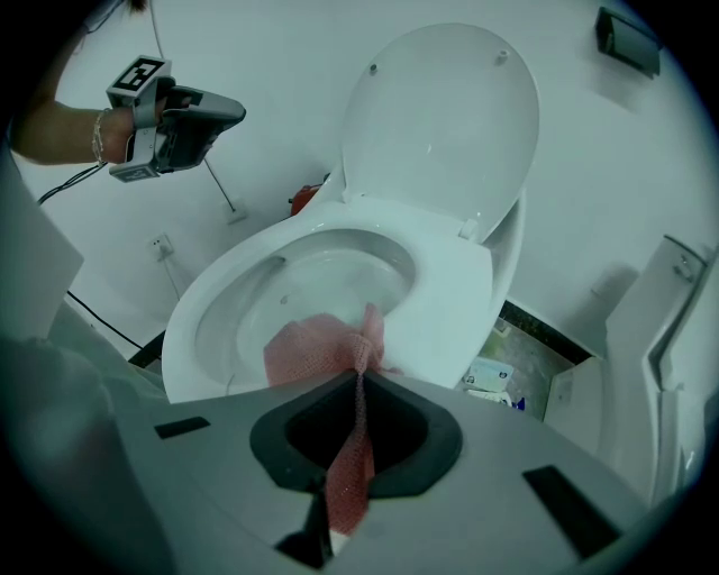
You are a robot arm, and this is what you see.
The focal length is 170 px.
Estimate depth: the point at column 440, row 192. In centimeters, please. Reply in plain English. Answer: The point at column 440, row 192 lies at roughly 26.0 cm from the camera.
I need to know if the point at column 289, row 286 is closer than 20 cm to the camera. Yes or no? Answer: No
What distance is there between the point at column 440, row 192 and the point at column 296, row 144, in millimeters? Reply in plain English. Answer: Straight-line distance, the point at column 440, row 192 to the point at column 296, row 144: 785 mm.
